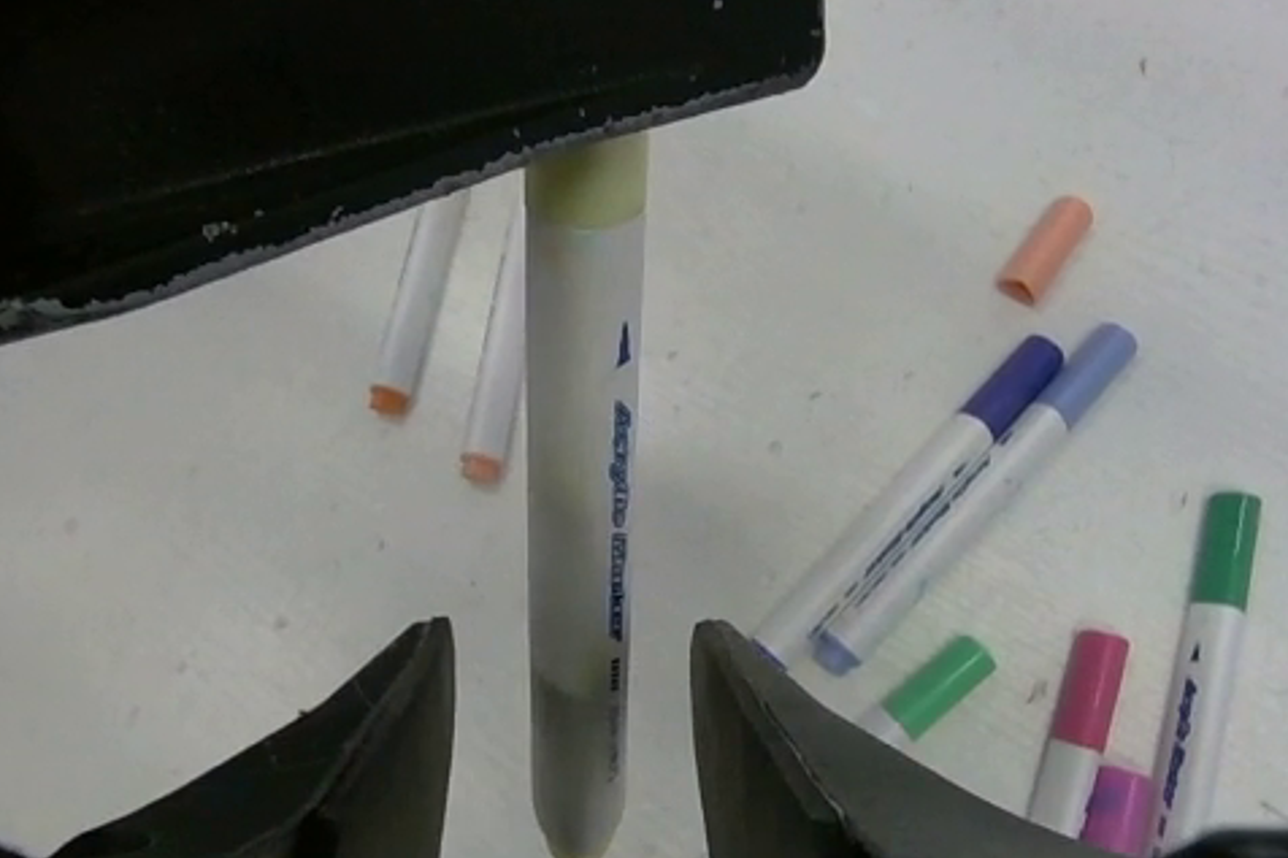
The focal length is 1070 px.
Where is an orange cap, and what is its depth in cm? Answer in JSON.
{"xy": [1059, 231], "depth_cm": 29.9}
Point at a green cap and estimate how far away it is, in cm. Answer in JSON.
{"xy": [1235, 515], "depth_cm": 27.5}
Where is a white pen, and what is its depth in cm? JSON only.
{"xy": [591, 190], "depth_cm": 10.2}
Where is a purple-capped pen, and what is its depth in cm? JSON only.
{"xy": [1018, 382], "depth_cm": 29.3}
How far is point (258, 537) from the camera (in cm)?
34.0
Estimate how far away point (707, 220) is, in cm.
33.0
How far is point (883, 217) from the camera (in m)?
0.32
